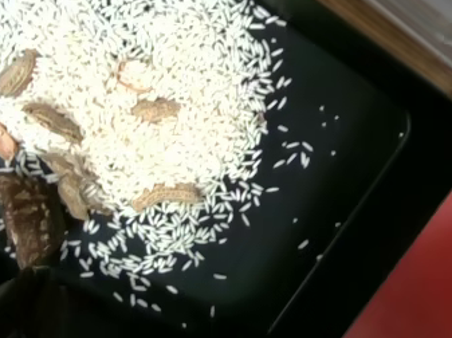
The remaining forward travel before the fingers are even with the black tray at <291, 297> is 11 centimeters.
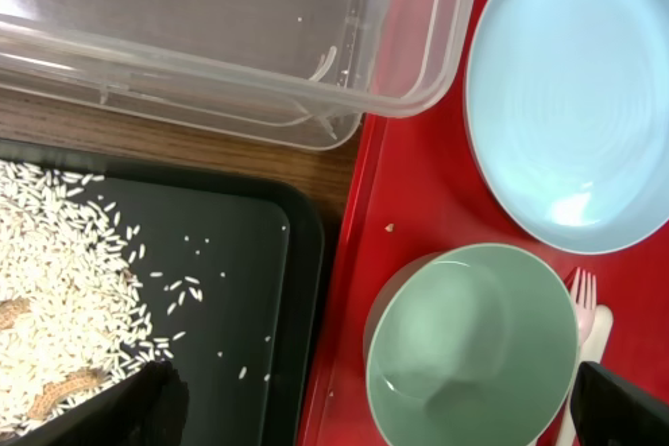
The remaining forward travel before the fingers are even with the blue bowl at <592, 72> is 22 centimeters.
